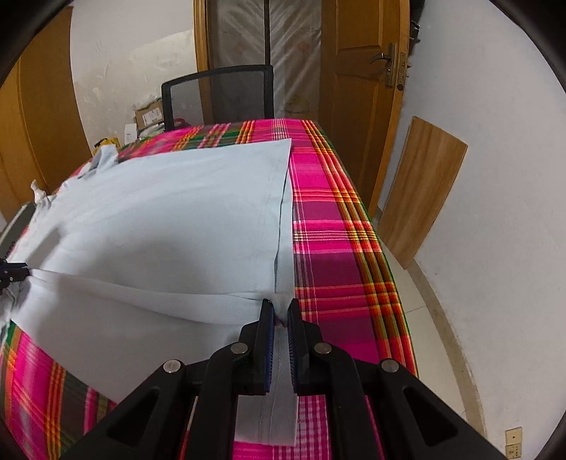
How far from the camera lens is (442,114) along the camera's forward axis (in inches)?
21.50

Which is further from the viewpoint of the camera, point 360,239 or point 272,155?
point 272,155

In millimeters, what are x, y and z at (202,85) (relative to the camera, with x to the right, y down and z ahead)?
(-286, -591, 588)

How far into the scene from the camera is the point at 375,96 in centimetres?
64.2

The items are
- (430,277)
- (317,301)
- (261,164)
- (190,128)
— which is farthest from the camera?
(430,277)

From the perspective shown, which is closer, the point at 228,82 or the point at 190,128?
the point at 190,128

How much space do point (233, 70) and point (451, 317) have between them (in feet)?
4.266

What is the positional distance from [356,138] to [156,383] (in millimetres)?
1115

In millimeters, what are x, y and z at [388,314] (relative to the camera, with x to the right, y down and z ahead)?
(80, 49, 143)

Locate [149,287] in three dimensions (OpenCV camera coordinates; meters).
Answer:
(-0.106, 0.031, 0.149)

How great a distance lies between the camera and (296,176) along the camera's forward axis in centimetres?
27.2

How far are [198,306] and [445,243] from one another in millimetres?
947

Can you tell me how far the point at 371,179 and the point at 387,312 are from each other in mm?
845

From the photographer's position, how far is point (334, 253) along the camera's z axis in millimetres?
182

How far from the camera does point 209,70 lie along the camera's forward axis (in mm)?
557

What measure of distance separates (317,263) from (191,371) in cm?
12.9

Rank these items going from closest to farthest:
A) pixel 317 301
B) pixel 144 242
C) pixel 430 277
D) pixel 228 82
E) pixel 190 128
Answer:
pixel 317 301, pixel 144 242, pixel 190 128, pixel 228 82, pixel 430 277

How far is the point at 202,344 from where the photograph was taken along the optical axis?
11.8 cm

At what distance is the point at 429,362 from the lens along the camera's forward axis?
668mm

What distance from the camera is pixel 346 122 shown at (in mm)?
1000

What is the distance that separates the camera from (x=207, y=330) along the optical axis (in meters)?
0.125

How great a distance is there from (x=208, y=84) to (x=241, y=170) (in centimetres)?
62.0

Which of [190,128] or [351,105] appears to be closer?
[190,128]
